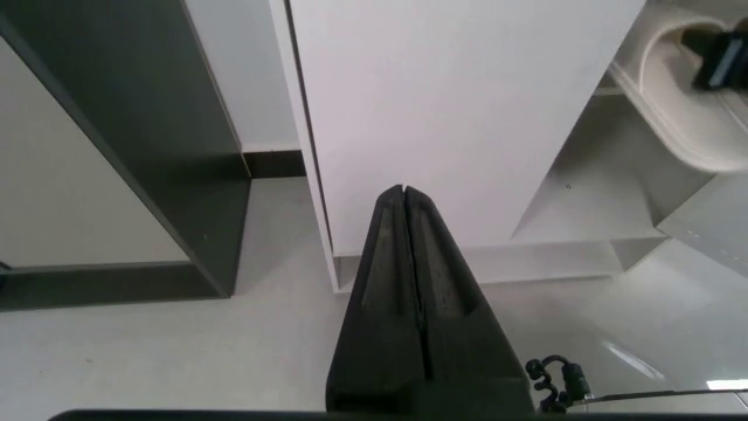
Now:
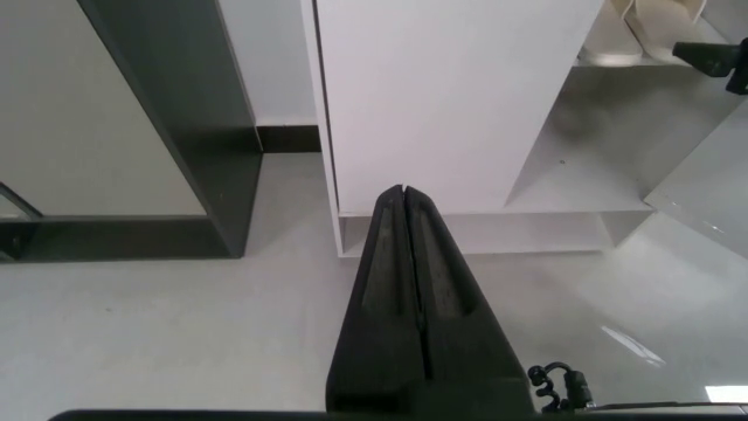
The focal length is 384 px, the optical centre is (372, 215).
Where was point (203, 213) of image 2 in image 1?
[187, 257]
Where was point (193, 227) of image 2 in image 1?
[177, 266]
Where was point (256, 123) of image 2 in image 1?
[242, 149]
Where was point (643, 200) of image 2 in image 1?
[656, 227]
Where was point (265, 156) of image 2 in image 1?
[254, 182]
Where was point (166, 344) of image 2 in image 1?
[152, 397]
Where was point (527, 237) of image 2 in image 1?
[533, 264]
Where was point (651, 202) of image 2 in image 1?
[664, 229]
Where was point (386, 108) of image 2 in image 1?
[382, 151]
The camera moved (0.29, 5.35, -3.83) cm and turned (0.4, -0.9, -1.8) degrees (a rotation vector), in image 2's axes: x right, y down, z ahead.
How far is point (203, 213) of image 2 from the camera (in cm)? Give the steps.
Same point in image 1: (187, 257)
Lens distortion: small
Corrected for the turn = (187, 257) rotated by (-0.4, 0.9, 1.8) degrees = (193, 254)
Parallax in y = 254 - 213 = 41 px
Pixels from centre = 254 - 215 = 39 px
Depth = (focal length × move down - pixels from centre × move ahead) / parallax = (384 × 5.35 - 39 × (-3.83)) / 41 = (2054.4 - (-149.37)) / 41 = 2203.77 / 41 = 53.8 cm
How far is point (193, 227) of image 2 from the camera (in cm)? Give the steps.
Same point in image 1: (177, 266)
Lens distortion: small
Corrected for the turn = (177, 266) rotated by (-0.4, 0.9, 1.8) degrees = (183, 262)
Parallax in y = 262 - 227 = 35 px
Pixels from centre = 262 - 215 = 47 px
Depth = (focal length × move down - pixels from centre × move ahead) / parallax = (384 × 5.35 - 47 × (-3.83)) / 35 = (2054.4 - (-180.01)) / 35 = 2234.41 / 35 = 63.8 cm
